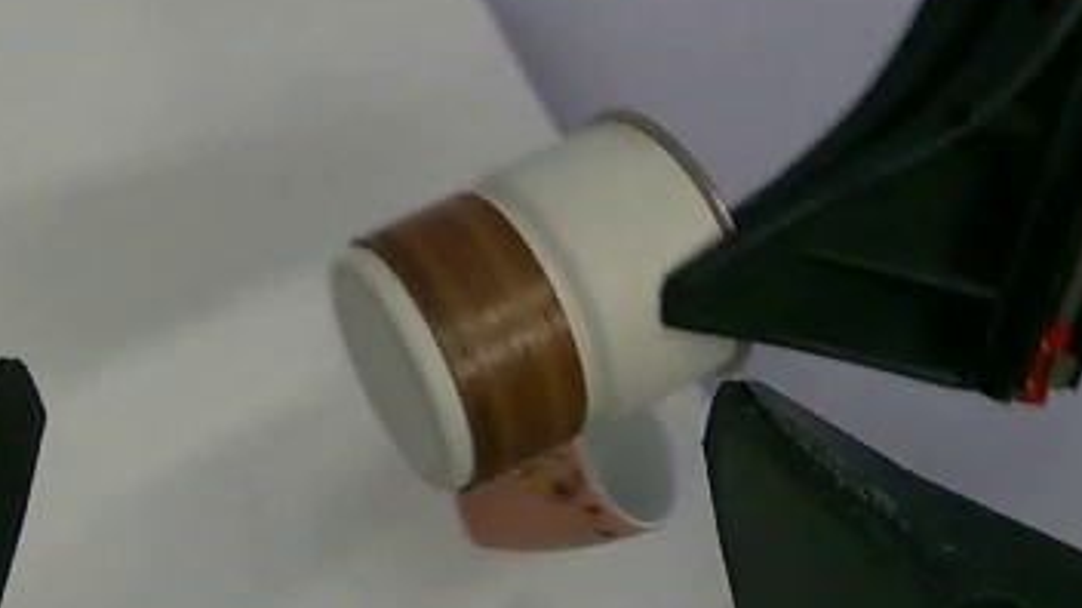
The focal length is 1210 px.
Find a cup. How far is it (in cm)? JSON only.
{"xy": [499, 311], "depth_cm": 28.4}
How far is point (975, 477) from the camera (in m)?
0.837
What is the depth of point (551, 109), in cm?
95.2
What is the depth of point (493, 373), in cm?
28.1
